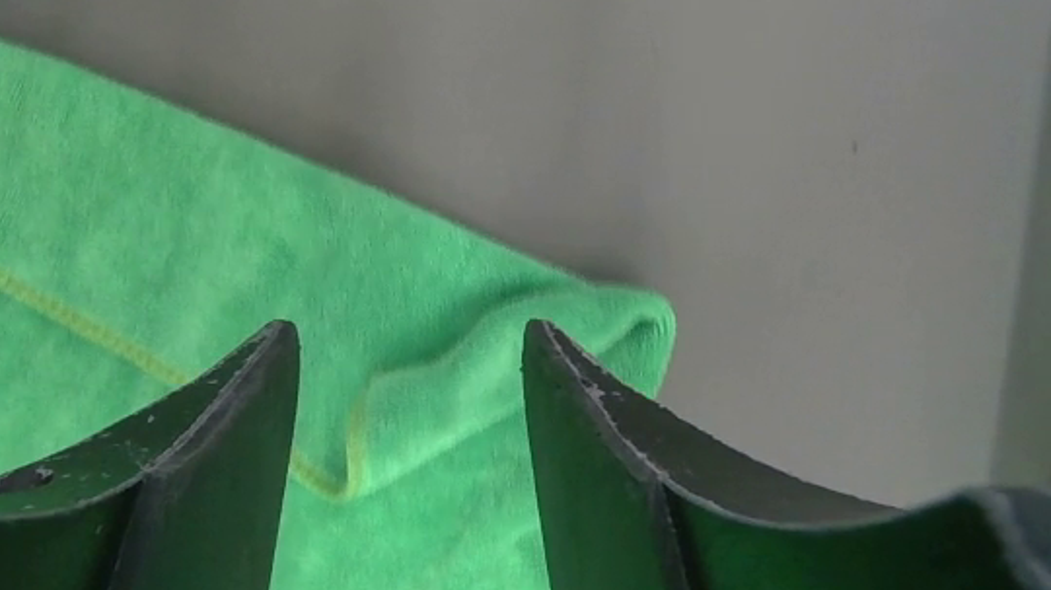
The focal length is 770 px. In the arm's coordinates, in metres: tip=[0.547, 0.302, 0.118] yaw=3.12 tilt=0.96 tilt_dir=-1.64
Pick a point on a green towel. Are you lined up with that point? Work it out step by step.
Green towel: at (41, 246)
Going straight down, the gripper lands at: (395, 324)
Error right in the picture ≈ -0.108 m
Error up in the picture ≈ 0.024 m
Picture right, in the arm's axes = (cos(yaw), sin(yaw)) = (cos(3.12), sin(3.12)) = (-1.000, 0.022)
Picture up, in the arm's axes = (-sin(yaw), cos(yaw)) = (-0.022, -1.000)
Move = error right × picture right + error up × picture up = -0.108 × (-1.000, 0.022) + 0.024 × (-0.022, -1.000) = (0.107, -0.026) m
New position = tip + move = (0.547, 0.302) + (0.107, -0.026) = (0.654, 0.276) m
Distance to move = √(0.107² + (-0.026)²) = 0.110 m
Lined up (within 0.02 m)? 0.110 ≥ 0.02, so no
